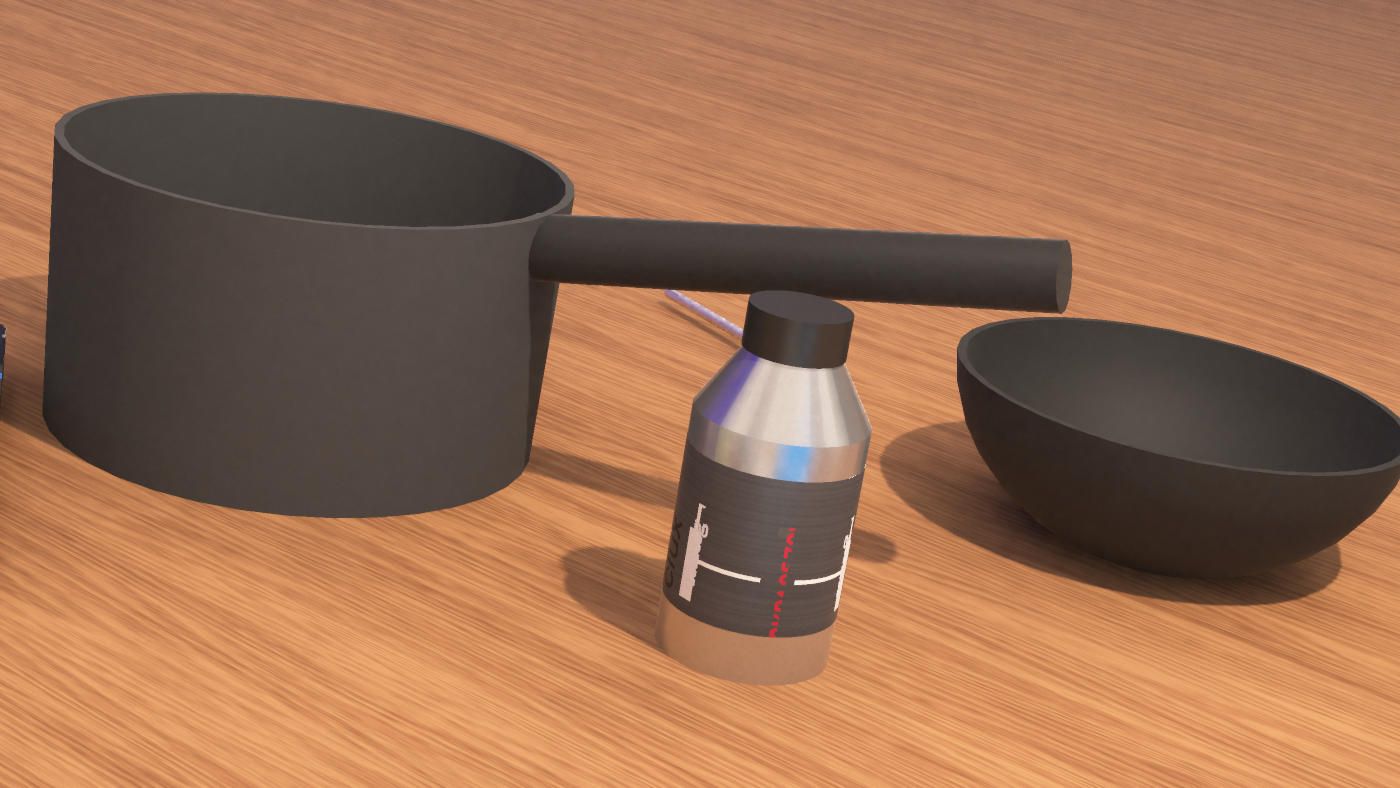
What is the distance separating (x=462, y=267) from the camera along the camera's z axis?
2.348ft

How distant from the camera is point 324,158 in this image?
0.852 metres

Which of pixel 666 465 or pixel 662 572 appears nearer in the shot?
pixel 662 572

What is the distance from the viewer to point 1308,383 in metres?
0.858

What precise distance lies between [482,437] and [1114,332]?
0.264 metres

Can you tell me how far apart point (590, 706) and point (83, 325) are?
0.713ft

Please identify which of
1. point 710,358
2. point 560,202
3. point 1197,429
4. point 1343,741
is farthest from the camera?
point 710,358

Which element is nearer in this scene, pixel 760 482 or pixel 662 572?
pixel 760 482

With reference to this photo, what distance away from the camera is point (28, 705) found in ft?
1.908

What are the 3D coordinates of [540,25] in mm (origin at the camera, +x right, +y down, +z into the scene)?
(-111, -256, 1621)

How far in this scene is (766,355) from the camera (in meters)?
0.643

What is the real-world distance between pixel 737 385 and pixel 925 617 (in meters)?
0.123

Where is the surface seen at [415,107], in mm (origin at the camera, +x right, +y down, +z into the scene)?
(-160, -161, 1307)

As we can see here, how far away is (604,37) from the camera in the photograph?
5.302 feet

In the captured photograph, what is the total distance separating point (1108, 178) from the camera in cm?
142.5

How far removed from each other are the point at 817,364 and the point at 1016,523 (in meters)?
0.201

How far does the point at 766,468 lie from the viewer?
63.9 centimetres
